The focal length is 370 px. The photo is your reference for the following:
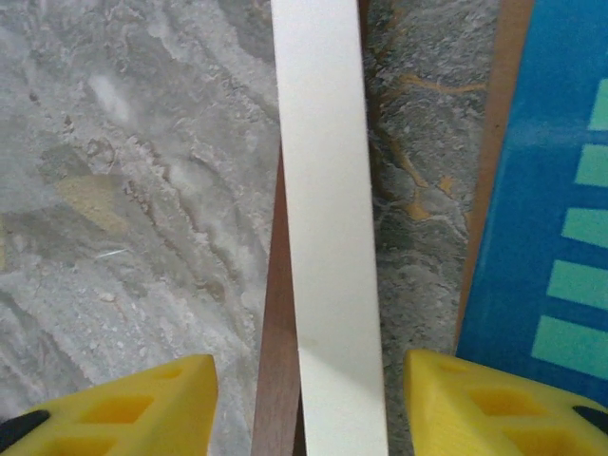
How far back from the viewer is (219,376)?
0.141m

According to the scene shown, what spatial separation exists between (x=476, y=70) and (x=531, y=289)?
0.178ft

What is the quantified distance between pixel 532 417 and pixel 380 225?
58 mm

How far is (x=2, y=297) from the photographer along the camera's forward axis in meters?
0.227

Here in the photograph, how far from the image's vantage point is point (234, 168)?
0.130m

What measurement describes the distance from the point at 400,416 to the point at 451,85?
9.2cm

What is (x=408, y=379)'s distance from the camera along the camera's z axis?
8.8 centimetres

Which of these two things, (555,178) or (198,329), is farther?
(198,329)

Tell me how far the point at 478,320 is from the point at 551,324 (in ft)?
0.051

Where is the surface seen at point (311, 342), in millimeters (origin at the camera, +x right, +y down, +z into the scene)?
(1, 25, 83)

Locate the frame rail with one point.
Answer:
(277, 370)

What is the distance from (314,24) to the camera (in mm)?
77

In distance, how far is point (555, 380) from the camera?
0.086 m

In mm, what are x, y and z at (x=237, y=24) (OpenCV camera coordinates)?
(-23, -69, 124)

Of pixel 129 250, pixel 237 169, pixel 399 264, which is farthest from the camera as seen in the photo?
pixel 129 250

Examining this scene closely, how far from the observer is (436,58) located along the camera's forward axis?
0.095 meters

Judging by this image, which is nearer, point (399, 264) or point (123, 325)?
point (399, 264)

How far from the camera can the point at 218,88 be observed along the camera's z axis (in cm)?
13.1
